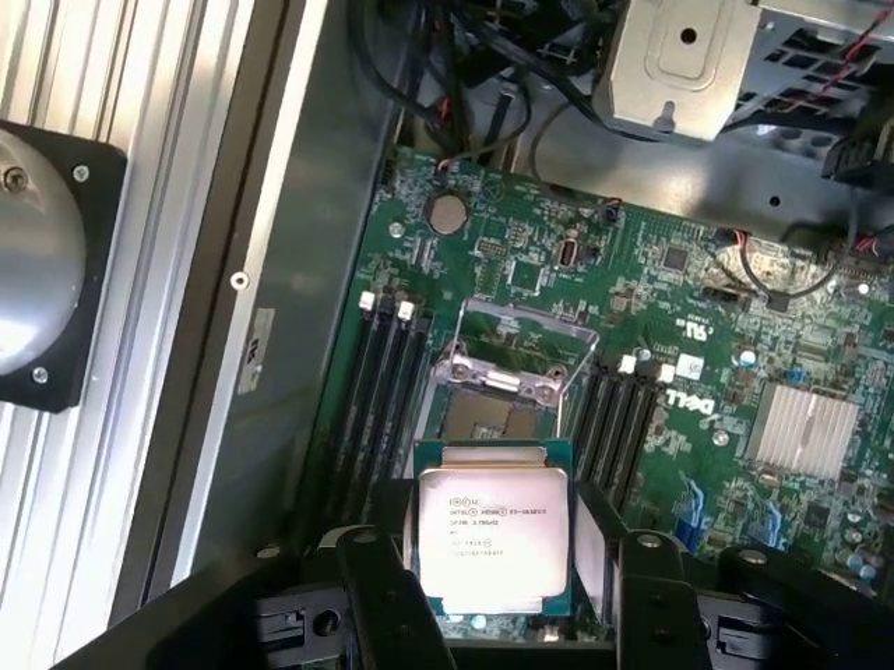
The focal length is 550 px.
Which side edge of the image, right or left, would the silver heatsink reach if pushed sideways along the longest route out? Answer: left
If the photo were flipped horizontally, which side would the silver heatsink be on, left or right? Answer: left
